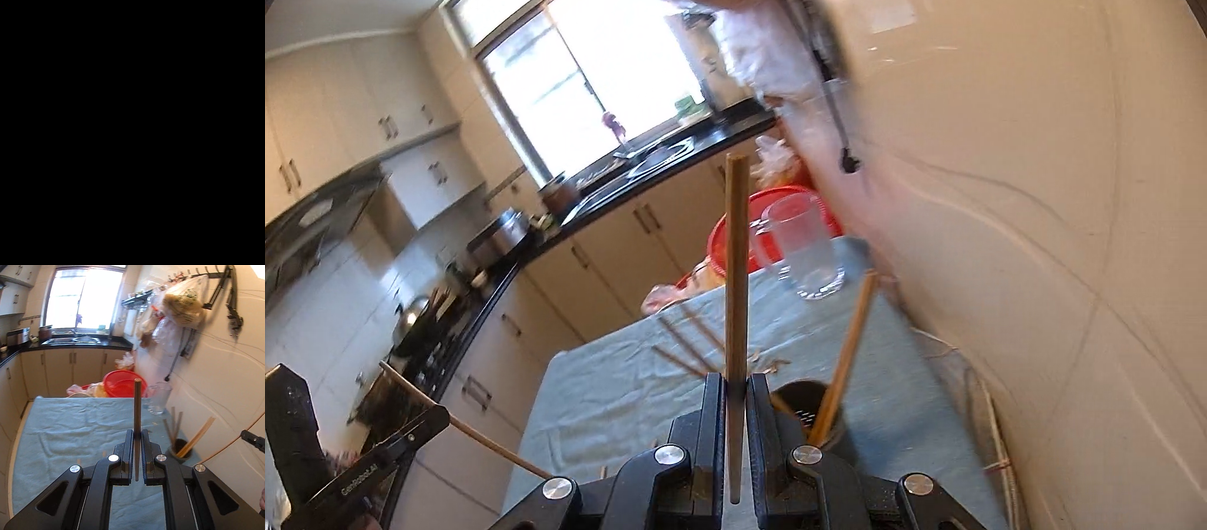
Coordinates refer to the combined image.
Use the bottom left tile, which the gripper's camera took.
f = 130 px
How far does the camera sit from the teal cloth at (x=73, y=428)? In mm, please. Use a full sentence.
Measured from the camera, the teal cloth at (x=73, y=428) is 439 mm away.
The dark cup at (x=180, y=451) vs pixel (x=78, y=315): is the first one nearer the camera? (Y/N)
Y
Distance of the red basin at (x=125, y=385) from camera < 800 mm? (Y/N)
N
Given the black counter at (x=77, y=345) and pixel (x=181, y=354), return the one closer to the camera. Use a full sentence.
In this photo, of the black counter at (x=77, y=345) and pixel (x=181, y=354), the one closer to the camera is pixel (x=181, y=354).
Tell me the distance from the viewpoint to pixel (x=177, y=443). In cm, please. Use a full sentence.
The z-distance from the camera to pixel (x=177, y=443) is 38.5 cm.
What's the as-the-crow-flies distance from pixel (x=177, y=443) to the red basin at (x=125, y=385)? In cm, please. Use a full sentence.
The 3D distance between pixel (x=177, y=443) and the red basin at (x=125, y=385) comes to 77.0 cm.
